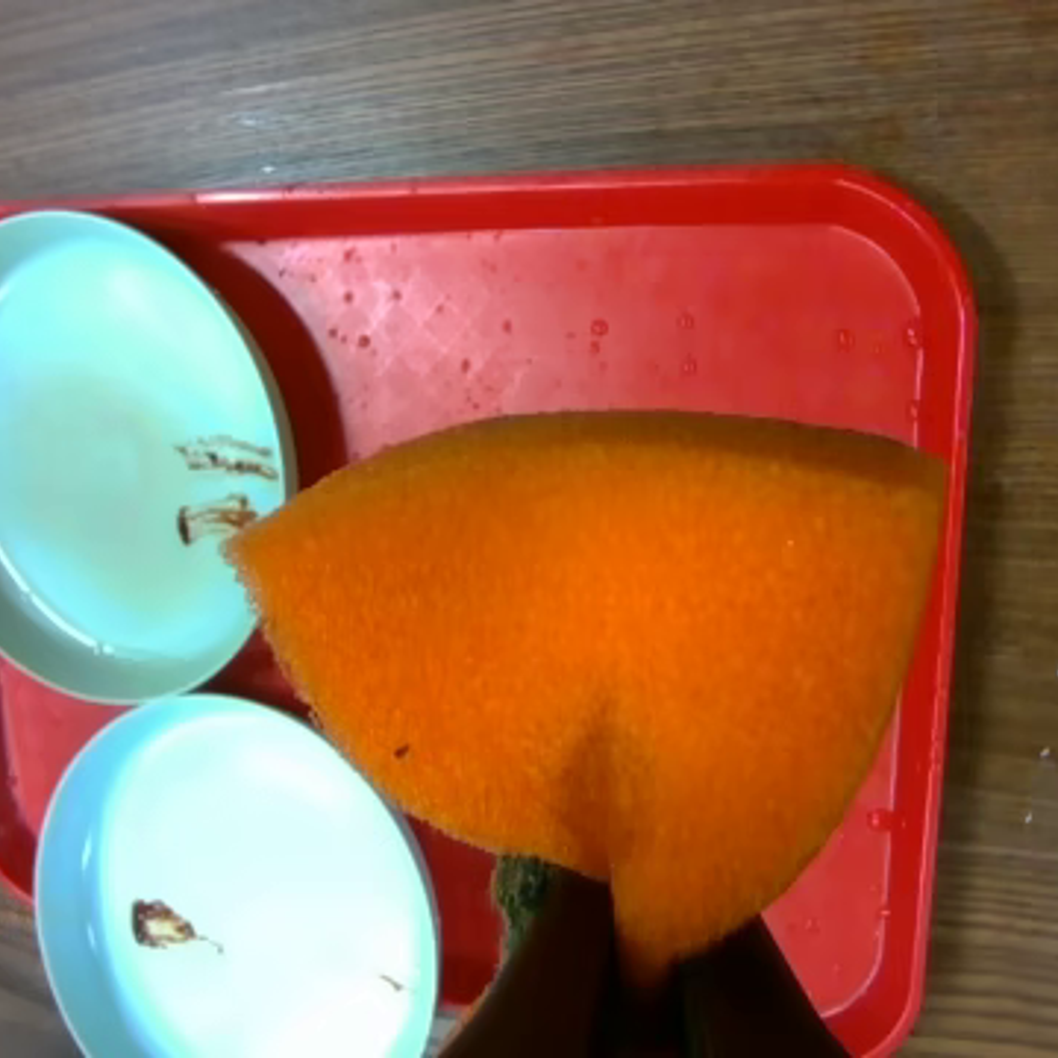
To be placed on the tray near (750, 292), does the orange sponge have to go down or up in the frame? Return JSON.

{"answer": "up"}

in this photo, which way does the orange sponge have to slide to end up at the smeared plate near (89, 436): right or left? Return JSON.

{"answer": "left"}

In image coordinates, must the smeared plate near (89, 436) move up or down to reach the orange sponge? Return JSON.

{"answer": "down"}

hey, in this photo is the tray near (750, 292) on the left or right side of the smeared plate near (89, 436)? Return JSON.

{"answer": "right"}

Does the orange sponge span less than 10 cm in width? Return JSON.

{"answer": true}

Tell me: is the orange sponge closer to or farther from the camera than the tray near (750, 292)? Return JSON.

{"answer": "closer"}

